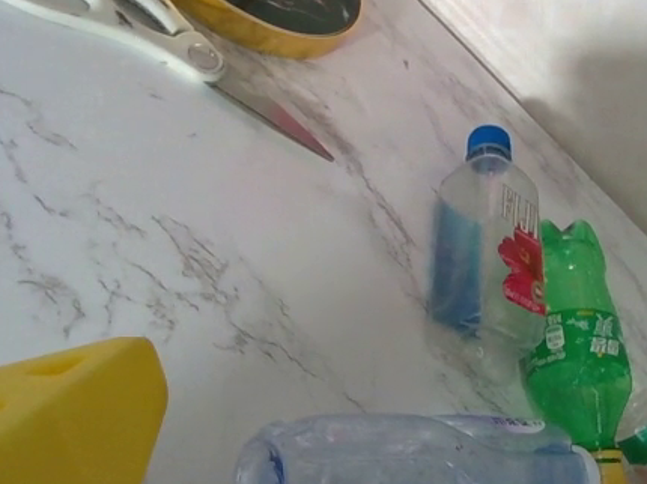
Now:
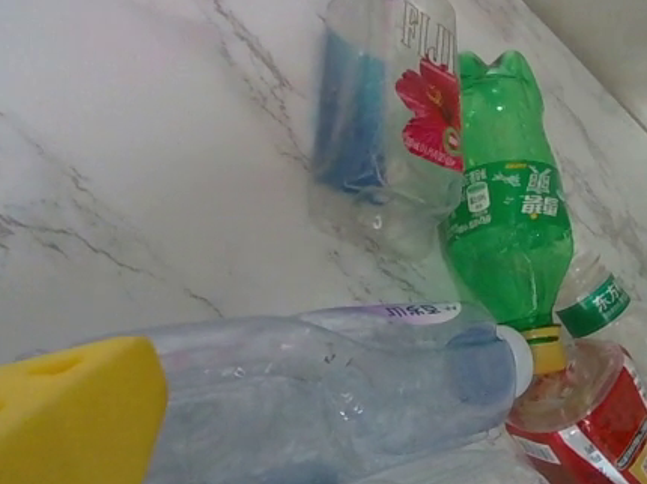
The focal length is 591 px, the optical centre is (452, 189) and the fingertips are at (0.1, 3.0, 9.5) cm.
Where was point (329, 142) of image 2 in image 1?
[447, 288]
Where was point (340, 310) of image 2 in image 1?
[459, 416]
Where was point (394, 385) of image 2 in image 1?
[502, 476]
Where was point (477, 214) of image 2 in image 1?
[554, 350]
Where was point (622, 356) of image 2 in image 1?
out of view
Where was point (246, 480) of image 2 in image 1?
out of view
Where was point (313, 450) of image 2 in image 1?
out of view
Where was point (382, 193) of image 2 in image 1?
[485, 329]
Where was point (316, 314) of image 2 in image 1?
[443, 417]
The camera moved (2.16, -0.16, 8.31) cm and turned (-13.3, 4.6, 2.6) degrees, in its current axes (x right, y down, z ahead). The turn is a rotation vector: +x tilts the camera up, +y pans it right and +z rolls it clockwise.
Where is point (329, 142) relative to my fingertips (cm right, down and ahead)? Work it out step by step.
In image 1: (447, 288)
Lens distortion: small
Corrected for the turn = (447, 288) rotated by (13.3, -4.6, -2.6) degrees = (401, 151)
Shift in x = 401 - 329 = 72 px
Pixels from centre = 401 - 452 = -51 px
Depth = (focal length * move right - pixels from centre * move ahead) / shift = (591 * 2.16 - (-51) * 8.31) / 72 = (1276.56 - (-423.81)) / 72 = 1700.37 / 72 = 23.6 cm
Right of the camera = (x - centre x) * depth / focal length = (329 - 452) * 23.6 / 591 = -4.9 cm
Down from the camera = (y - centre y) * depth / focal length = (142 - 189) * 23.6 / 591 = -1.9 cm
Offset = (right, down, depth) - fingertips = (-4.9, -1.9, 23.6) - (0.1, 3.0, 9.5) = (-5.0, -4.9, 14.1) cm
If I closed now, would that point be between the fingertips? no
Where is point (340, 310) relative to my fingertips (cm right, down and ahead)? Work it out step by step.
In image 1: (459, 416)
Lens distortion: small
Corrected for the turn = (459, 416) rotated by (13.3, -4.6, -2.6) degrees = (419, 270)
Shift in x = 419 - 340 = 79 px
Pixels from centre = 419 - 452 = -33 px
Depth = (focal length * move right - pixels from centre * move ahead) / shift = (591 * 2.16 - (-33) * 8.31) / 79 = (1276.56 - (-274.23)) / 79 = 1550.79 / 79 = 19.6 cm
Right of the camera = (x - centre x) * depth / focal length = (340 - 452) * 19.6 / 591 = -3.7 cm
Down from the camera = (y - centre y) * depth / focal length = (310 - 189) * 19.6 / 591 = 4.0 cm
Offset = (right, down, depth) - fingertips = (-3.7, 4.0, 19.6) - (0.1, 3.0, 9.5) = (-3.8, 1.0, 10.1) cm
If I closed now, would that point be between the fingertips? no
